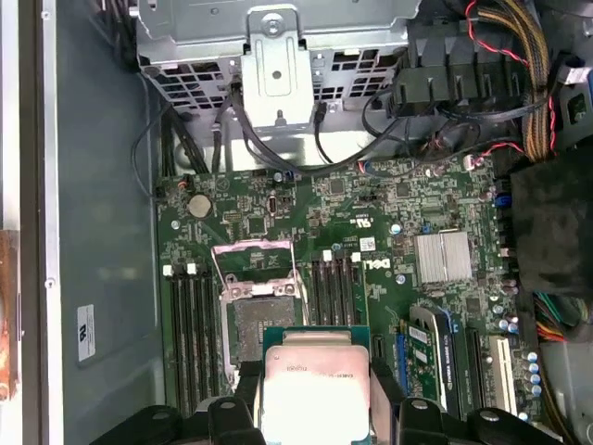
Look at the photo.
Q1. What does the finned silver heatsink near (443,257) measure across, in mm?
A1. 45 millimeters

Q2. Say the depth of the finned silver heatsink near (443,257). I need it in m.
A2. 0.314 meters

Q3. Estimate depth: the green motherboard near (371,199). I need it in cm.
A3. 32.5 centimeters

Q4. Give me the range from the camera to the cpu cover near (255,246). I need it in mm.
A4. 326 millimeters

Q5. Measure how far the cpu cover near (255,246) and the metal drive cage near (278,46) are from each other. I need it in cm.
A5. 16.1 centimeters

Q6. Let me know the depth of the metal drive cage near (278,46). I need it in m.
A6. 0.256 meters

